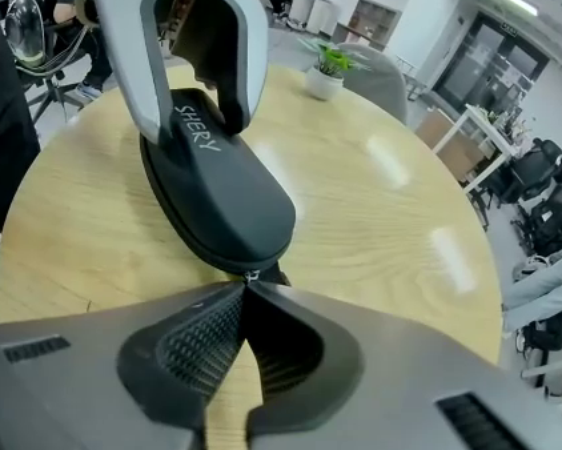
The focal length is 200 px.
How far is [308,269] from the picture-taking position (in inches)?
5.88

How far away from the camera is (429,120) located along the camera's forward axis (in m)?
1.768

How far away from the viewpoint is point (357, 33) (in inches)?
93.57

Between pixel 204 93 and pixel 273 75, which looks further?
pixel 273 75

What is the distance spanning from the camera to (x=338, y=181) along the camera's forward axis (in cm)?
20.4

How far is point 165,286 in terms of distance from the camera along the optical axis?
0.113m

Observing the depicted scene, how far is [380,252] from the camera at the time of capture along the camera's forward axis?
0.178 meters

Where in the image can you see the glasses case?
(219, 196)

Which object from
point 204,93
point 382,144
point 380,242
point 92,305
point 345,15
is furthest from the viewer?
point 345,15

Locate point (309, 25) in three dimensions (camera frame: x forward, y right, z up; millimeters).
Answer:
(2885, 758, 3956)

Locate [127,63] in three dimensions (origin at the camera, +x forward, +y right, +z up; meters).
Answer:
(0.056, -0.069, 0.071)

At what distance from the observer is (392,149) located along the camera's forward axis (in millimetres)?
280

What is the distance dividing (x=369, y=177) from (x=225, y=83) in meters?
0.188

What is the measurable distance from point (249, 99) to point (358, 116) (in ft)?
0.903

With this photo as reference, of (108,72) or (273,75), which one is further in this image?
(108,72)

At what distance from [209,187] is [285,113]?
0.658ft

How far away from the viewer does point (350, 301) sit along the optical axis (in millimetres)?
149

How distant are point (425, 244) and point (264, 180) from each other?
0.199m
